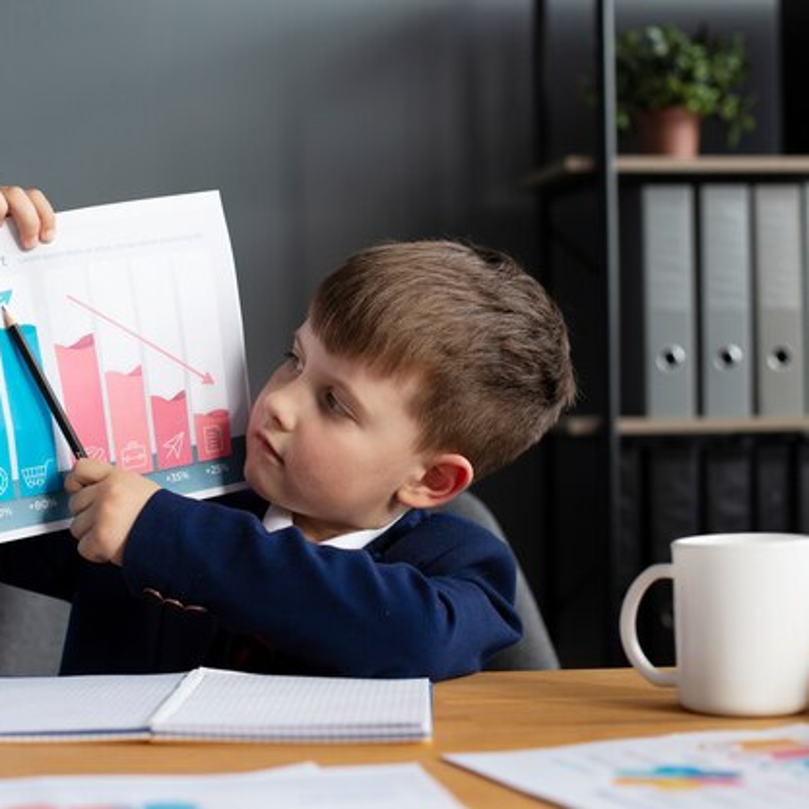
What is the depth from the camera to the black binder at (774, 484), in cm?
238.1
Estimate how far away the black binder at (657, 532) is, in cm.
236.5
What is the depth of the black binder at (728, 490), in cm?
237.3
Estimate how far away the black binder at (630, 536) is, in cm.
236.7
